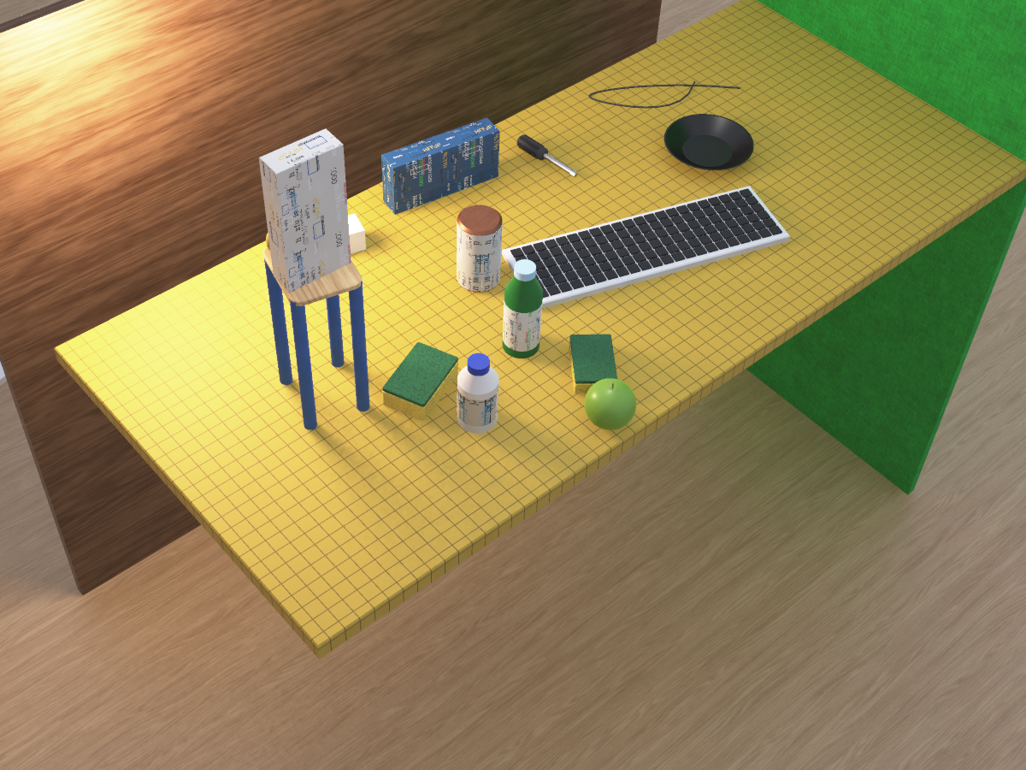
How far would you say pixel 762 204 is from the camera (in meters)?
2.281

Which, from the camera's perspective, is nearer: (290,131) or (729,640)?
(290,131)

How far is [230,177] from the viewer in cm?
240.5

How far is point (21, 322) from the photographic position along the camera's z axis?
228.4 cm

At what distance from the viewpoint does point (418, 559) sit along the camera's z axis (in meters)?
1.816

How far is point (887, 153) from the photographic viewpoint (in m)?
2.400

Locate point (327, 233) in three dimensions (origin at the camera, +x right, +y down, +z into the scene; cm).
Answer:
(-22.9, -18.6, 175.7)

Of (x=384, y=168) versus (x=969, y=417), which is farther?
(x=969, y=417)

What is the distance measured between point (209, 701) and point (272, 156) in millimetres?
1350

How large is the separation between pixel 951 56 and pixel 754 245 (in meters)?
0.534

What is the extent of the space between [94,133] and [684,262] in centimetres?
91.5

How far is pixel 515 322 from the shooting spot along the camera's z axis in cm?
200.3

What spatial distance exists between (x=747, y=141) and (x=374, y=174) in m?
0.702

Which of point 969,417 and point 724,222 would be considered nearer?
point 724,222

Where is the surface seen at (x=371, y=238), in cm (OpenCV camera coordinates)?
(-21.9, -22.7, 221.6)

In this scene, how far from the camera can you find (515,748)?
8.599 feet

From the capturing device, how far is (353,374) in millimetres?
2024
